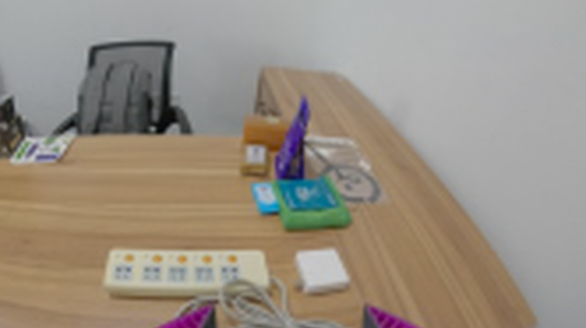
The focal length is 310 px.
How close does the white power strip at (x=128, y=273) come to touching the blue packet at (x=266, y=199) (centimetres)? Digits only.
13.9
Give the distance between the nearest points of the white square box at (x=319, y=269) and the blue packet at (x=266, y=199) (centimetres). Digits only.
12.5
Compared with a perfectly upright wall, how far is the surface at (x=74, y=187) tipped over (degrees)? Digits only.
90
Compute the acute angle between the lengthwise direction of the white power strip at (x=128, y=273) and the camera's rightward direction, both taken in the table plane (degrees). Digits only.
13
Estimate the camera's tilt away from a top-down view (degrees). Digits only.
58
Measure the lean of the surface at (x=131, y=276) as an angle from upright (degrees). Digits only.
87
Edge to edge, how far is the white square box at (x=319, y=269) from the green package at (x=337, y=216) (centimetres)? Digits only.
7.9
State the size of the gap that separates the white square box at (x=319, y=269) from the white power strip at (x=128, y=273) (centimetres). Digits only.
5.8
